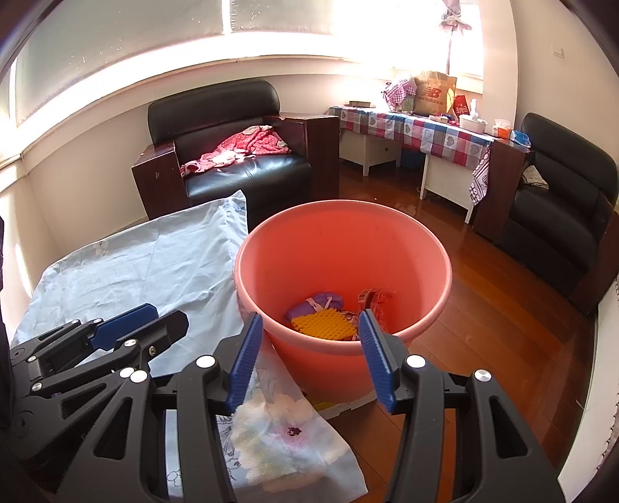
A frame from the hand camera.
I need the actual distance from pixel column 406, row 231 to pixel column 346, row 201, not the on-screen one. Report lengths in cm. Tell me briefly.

The Euclidean distance from pixel column 406, row 231 to pixel column 346, row 201 measures 9.2 centimetres.

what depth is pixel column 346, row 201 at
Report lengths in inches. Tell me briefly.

The z-distance from the camera to pixel column 346, row 201 is 12.8 inches.

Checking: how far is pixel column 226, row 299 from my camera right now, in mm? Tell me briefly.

Seen from the camera, pixel column 226, row 299 lies at a depth of 239 millimetres.

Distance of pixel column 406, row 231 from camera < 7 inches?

No

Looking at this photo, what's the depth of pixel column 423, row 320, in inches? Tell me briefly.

Relative to the camera, pixel column 423, row 320 sits at a depth of 6.5 inches.

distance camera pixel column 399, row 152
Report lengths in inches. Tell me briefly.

The camera sees pixel column 399, row 152 at a depth of 72.6 inches.

